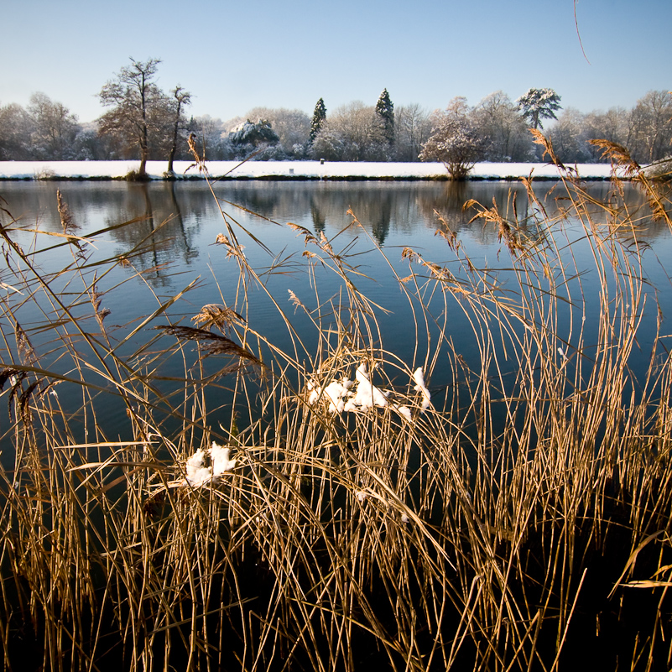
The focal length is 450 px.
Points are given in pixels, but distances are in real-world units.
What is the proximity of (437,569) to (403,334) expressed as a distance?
3000 millimetres

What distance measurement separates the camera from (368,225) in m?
10.5

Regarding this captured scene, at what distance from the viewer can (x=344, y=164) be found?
30891mm

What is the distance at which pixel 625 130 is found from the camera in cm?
3656

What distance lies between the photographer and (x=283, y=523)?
5.53ft

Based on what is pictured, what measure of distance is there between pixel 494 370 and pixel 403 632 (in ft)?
9.88

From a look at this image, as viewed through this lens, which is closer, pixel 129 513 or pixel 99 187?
pixel 129 513

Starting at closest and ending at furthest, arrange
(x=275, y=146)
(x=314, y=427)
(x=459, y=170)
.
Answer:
(x=314, y=427), (x=459, y=170), (x=275, y=146)

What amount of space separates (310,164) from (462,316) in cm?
2720

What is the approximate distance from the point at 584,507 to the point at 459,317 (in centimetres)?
326

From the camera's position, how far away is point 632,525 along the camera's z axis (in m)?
1.91

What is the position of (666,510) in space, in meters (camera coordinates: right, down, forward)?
(1.43, 0.76, 1.95)

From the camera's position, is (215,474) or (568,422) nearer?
(215,474)

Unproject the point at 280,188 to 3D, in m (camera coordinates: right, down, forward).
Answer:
(-2.49, -6.64, 20.28)

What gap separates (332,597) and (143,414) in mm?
1358

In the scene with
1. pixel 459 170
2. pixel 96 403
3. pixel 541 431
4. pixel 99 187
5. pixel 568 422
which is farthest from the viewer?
pixel 459 170

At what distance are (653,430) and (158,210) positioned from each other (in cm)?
1259

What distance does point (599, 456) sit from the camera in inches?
75.1

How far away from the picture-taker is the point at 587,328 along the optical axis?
479cm

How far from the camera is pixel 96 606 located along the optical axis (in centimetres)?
156

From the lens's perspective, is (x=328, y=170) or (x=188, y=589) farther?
(x=328, y=170)

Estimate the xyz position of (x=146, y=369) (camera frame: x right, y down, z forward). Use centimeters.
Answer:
(-103, 18, 244)

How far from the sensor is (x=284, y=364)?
3336mm
